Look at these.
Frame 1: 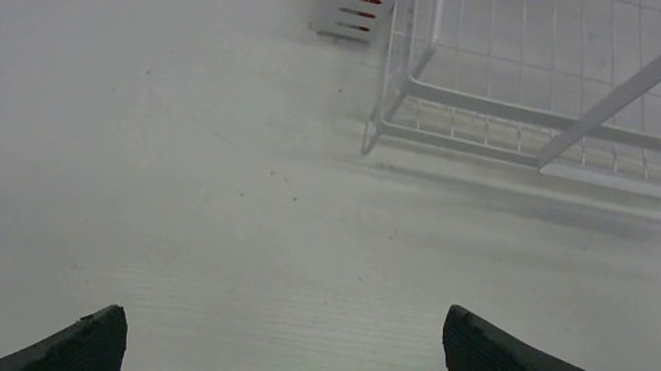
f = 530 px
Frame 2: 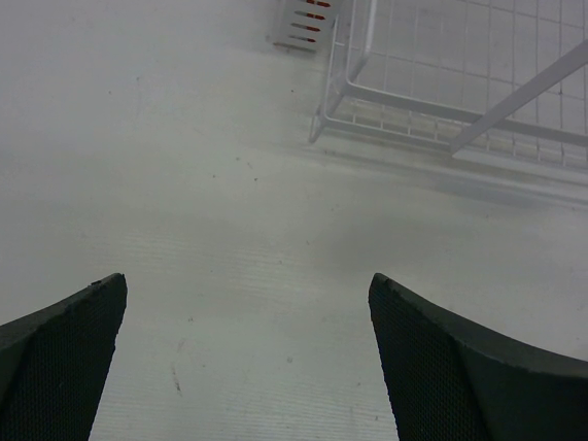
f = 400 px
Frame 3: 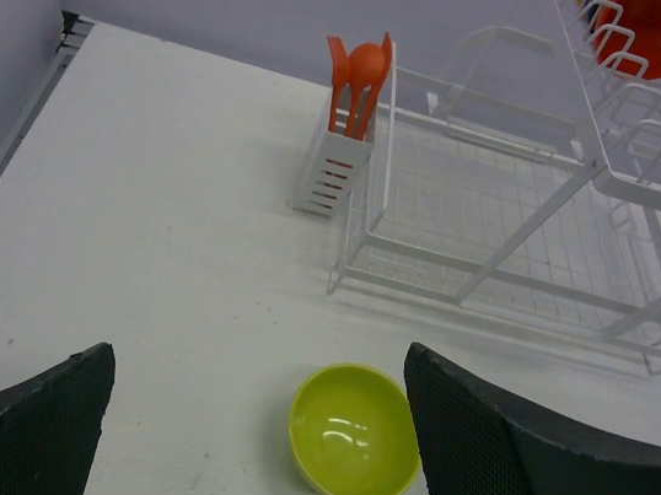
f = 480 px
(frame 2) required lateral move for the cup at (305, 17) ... Right
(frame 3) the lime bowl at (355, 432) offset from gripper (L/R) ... 7.3cm right
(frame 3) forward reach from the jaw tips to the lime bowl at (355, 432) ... 10.6cm
